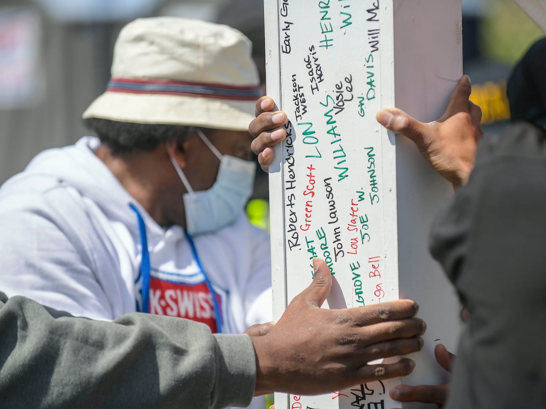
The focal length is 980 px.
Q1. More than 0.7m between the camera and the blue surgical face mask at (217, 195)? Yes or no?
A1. Yes.

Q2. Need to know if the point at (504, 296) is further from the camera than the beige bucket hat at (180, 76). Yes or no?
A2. No.

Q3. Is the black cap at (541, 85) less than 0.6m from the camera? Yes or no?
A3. No.

